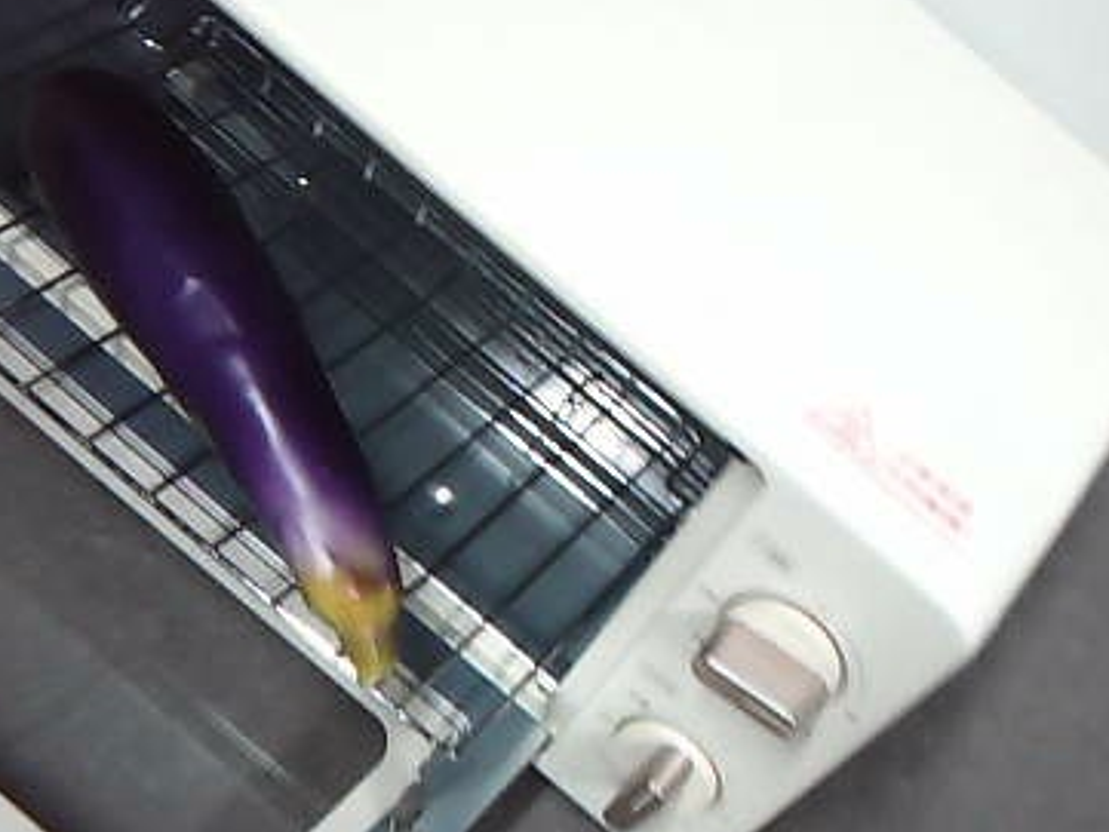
Query: Looking at the picture, what's the actual width of the eggplant at column 164, row 244? Answer in a sentence.
Result: For the eggplant at column 164, row 244, the width is 3.8 cm.
Query: Okay, and how long is the eggplant at column 164, row 244? Answer in a sentence.
Result: Measured end to end, the eggplant at column 164, row 244 is approximately 18.0 cm.
Query: how far away is the eggplant at column 164, row 244 from the camera in this shot
Answer in a sentence.
Result: The estimated depth of the eggplant at column 164, row 244 from the camera is 37.7 cm.
